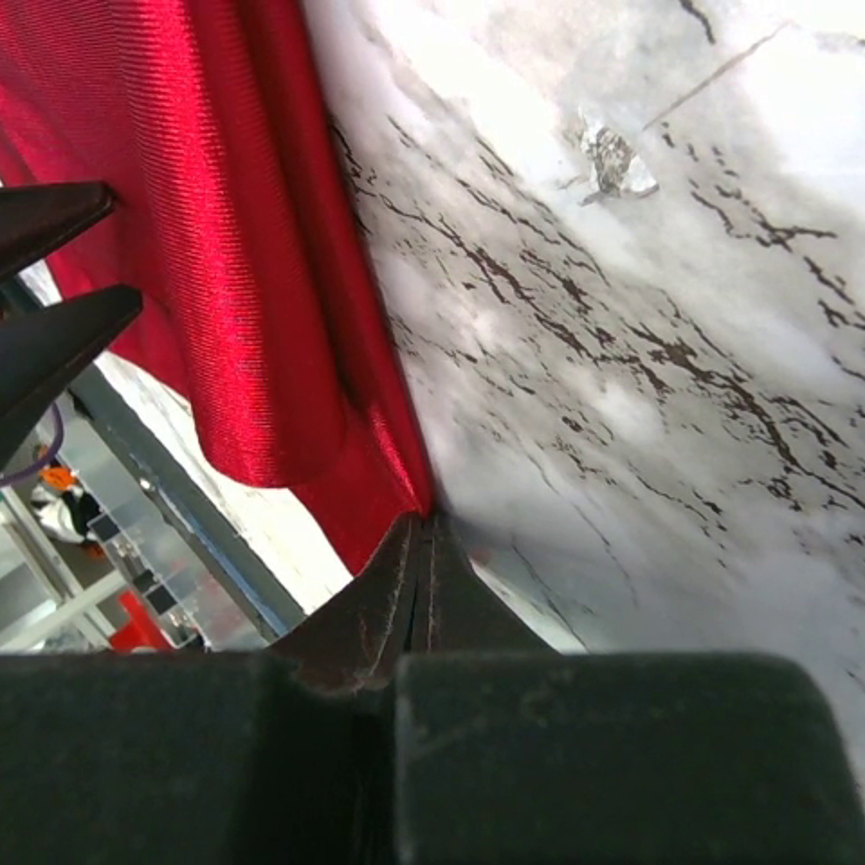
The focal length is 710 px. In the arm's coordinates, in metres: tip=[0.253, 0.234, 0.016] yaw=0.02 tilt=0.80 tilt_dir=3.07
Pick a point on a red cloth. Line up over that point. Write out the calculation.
Red cloth: pixel (184, 103)
Going straight down, the gripper lands at: (438, 520)
Gap right in the picture ≈ -0.025 m
Gap up in the picture ≈ 0.086 m
Picture right, in the arm's axes = (cos(yaw), sin(yaw)) = (cos(0.02), sin(0.02)) = (1.000, 0.020)
Picture up, in the arm's axes = (-sin(yaw), cos(yaw)) = (-0.020, 1.000)
Move = gap right · picture right + gap up · picture up = -0.025 · (1.000, 0.020) + 0.086 · (-0.020, 1.000) = (-0.027, 0.085) m
Goal = tip + move = (0.253, 0.234) + (-0.027, 0.085) = (0.226, 0.319) m
Length of the move = √((-0.027)² + 0.085²) = 0.089 m
Lined up before moving (within 0.02 m)? 0.089 ≥ 0.02, so no
